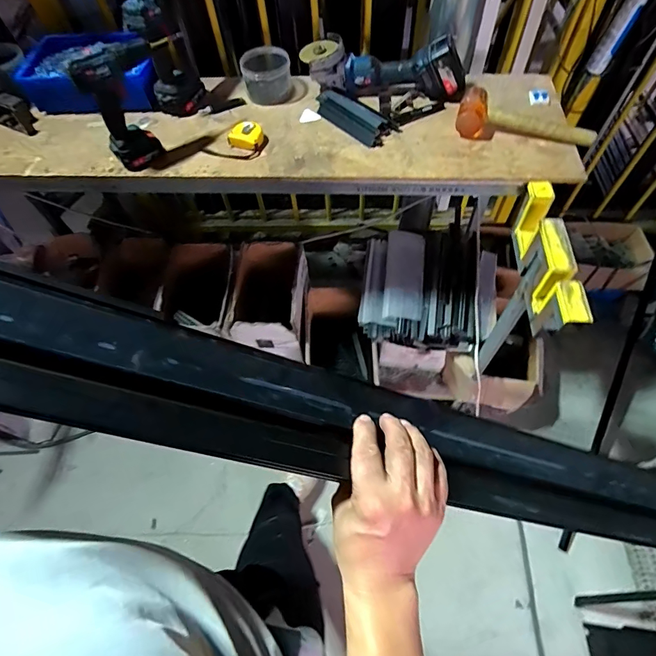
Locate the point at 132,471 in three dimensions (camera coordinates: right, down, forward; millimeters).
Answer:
(-724, 530, 1524)

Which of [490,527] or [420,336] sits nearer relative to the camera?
[420,336]

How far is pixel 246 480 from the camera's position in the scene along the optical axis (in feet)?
4.717

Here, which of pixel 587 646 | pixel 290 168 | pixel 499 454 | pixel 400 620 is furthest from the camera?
pixel 587 646

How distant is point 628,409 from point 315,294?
1.278m

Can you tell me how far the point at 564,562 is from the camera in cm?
129.3

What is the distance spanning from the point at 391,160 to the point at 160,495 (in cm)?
135.3

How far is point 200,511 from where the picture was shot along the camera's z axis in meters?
1.450

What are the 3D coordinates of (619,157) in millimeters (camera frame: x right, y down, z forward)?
(1381, -808, 1945)

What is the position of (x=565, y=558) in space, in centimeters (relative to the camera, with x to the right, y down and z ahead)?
(75.9, 73.6, 129.5)

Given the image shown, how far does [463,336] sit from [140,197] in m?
1.517

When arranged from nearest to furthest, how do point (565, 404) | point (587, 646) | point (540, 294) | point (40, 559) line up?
1. point (40, 559)
2. point (540, 294)
3. point (587, 646)
4. point (565, 404)

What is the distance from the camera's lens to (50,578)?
10.80 inches

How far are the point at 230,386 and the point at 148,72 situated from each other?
975 millimetres

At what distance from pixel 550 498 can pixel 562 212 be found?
1556mm

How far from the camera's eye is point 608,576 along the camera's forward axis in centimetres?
122.4

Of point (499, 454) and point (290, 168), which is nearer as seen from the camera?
point (499, 454)

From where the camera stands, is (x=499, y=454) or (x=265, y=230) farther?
(x=265, y=230)

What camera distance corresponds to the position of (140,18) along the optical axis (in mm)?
867

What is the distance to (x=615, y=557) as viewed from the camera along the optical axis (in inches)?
48.37

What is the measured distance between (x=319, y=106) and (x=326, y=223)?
0.868 metres

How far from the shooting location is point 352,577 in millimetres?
340

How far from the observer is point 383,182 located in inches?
34.42
